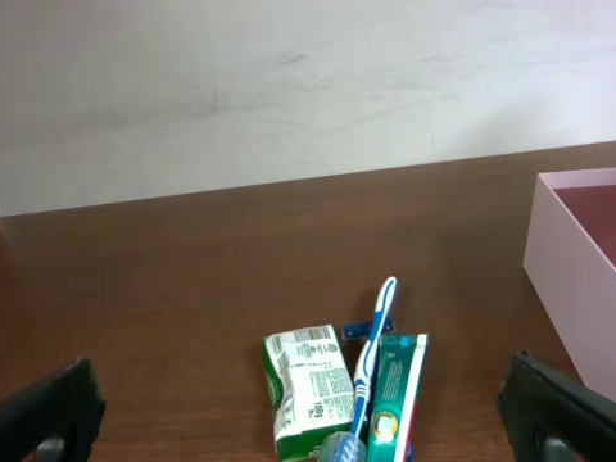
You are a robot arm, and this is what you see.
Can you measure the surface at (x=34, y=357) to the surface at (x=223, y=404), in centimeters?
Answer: 19.9 cm
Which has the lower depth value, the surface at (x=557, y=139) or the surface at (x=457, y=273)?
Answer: the surface at (x=457, y=273)
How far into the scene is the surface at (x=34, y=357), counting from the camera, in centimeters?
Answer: 36.8 cm
